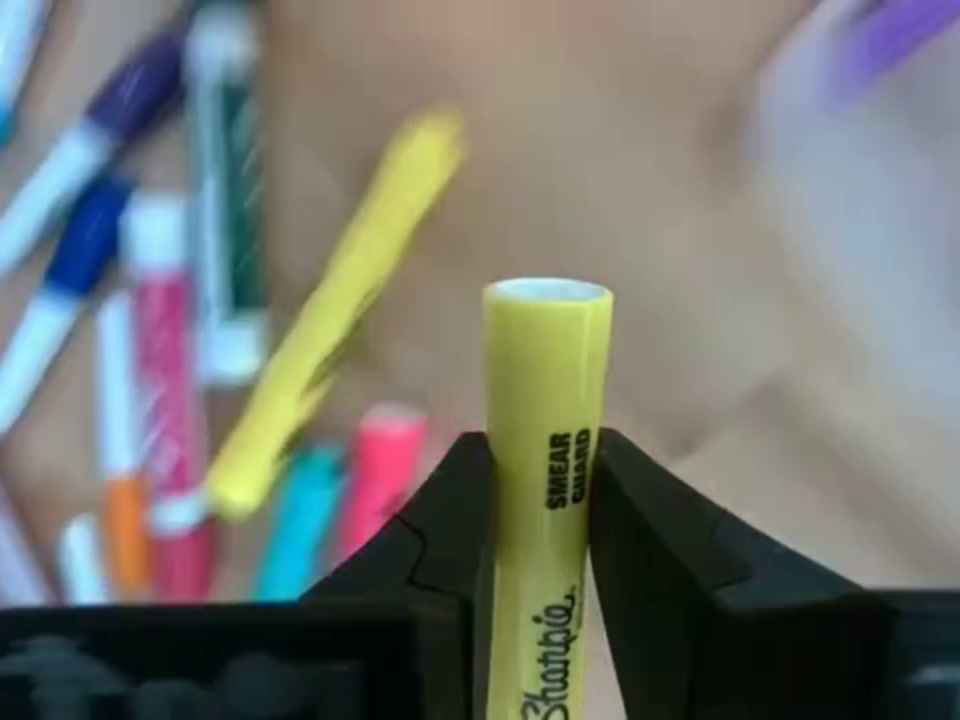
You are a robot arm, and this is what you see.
Nudge the yellow marker at pixel (427,149) a little rightward in the picture: are the pink marker at pixel (157,229) and the yellow marker at pixel (427,149) then further apart or closer together?
Further apart.
If one person said the yellow marker at pixel (427,149) is left of the pink marker at pixel (157,229) and another said the pink marker at pixel (157,229) is left of the yellow marker at pixel (427,149), which claim would be right, the second claim or the first claim?
The second claim.
